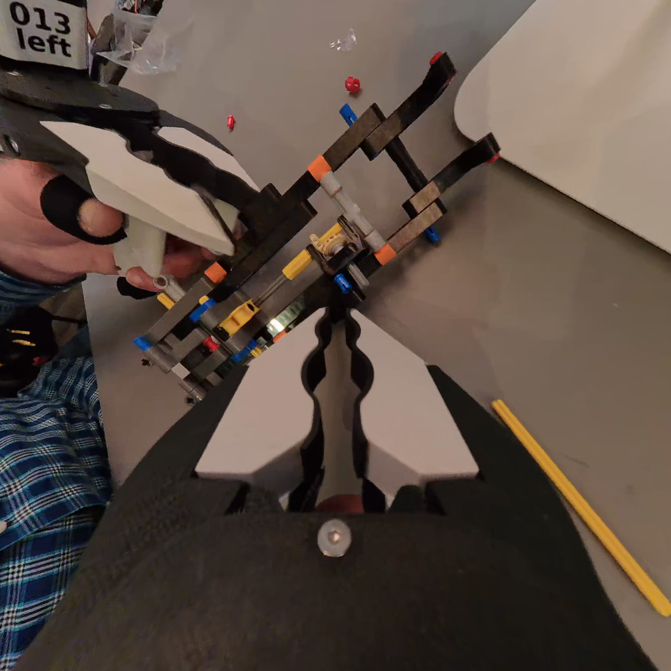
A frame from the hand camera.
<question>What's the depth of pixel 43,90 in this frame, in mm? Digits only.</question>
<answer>141</answer>
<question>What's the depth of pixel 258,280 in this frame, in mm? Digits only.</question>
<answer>188</answer>
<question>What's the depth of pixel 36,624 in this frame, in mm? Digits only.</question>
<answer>163</answer>
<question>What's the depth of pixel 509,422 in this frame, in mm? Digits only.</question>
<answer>112</answer>
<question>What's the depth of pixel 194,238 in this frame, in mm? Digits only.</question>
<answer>126</answer>
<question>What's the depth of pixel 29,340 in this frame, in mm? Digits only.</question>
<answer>1219</answer>
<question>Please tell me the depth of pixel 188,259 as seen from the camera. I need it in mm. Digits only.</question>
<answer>197</answer>
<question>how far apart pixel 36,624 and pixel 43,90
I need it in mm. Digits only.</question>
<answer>283</answer>
